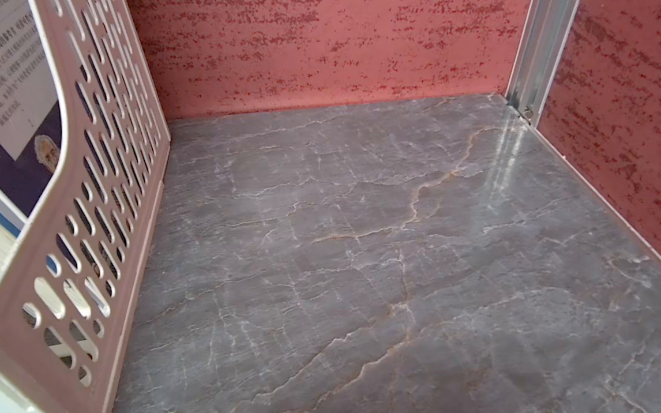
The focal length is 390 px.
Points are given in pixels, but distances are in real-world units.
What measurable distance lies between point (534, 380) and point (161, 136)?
1.081 feet

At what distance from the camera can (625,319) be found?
0.216 meters

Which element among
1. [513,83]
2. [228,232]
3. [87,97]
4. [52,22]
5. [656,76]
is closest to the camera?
[52,22]

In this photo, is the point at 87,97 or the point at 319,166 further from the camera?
the point at 319,166

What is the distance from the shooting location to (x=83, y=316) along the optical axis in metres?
0.182

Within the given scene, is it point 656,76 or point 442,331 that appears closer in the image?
point 442,331

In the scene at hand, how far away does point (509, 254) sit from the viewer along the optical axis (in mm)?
259

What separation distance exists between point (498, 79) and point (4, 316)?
1.611 ft

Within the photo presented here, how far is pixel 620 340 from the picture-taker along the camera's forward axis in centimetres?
20.7

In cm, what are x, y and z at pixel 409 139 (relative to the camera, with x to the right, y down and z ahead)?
(7.4, -5.7, 36.8)

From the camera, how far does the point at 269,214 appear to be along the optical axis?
298mm

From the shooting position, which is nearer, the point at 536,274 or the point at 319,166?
the point at 536,274

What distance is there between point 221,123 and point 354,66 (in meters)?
0.154

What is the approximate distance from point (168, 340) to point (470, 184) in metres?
0.246

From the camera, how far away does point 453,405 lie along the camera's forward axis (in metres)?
0.185

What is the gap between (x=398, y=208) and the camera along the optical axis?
0.298 m

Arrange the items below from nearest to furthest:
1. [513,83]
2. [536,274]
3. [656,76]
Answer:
[536,274] < [656,76] < [513,83]

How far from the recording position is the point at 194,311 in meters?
0.235

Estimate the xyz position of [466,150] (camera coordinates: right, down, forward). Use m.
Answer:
(0.124, -0.046, 0.353)

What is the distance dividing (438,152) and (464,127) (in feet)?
0.174

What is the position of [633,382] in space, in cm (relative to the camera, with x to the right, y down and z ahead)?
(15.8, 8.5, 18.8)

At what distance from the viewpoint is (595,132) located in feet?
1.239

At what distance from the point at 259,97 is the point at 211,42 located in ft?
0.220
